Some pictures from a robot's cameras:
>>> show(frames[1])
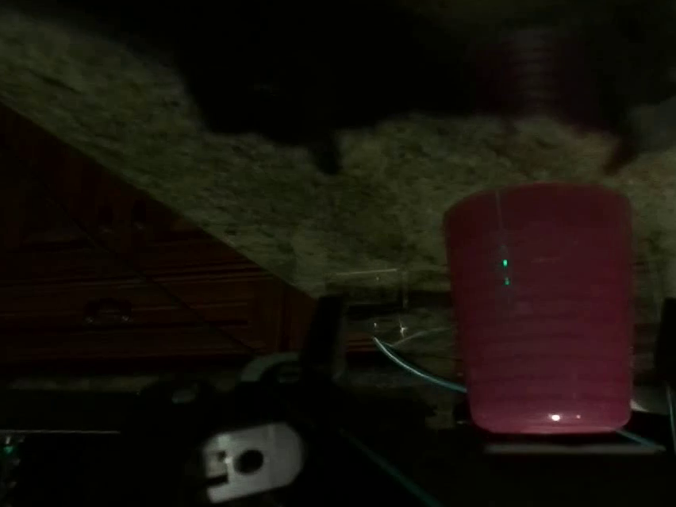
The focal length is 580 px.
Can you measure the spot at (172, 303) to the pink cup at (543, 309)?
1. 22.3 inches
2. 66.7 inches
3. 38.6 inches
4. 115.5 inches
3
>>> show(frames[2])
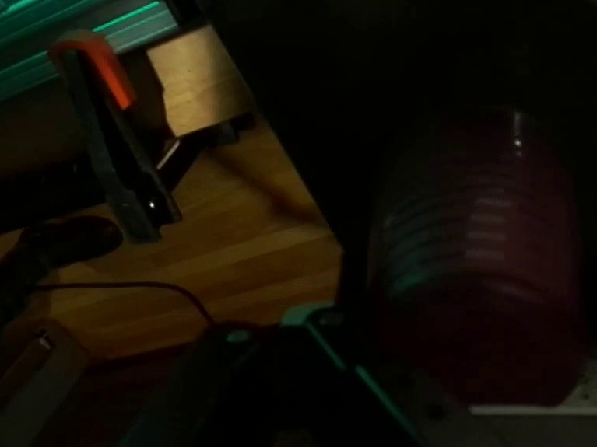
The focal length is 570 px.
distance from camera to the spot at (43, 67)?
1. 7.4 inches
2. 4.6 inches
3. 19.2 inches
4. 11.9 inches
4
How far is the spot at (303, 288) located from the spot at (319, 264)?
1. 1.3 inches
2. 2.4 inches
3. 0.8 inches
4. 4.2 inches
4
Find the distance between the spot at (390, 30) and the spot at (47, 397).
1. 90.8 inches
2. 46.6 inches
1
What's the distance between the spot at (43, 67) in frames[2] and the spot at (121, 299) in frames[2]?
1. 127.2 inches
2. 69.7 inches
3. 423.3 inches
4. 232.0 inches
2
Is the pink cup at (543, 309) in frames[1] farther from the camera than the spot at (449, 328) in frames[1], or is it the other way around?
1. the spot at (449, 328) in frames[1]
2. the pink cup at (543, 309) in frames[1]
1
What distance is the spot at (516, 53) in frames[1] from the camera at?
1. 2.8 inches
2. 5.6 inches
2
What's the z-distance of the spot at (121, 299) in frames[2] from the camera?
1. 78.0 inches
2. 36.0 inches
1
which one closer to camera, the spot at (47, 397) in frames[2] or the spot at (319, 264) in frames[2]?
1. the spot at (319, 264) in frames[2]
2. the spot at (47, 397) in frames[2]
1
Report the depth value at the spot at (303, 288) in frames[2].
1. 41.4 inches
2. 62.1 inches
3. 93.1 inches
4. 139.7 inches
2
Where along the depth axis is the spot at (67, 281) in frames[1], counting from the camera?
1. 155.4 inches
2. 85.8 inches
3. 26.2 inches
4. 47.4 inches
4
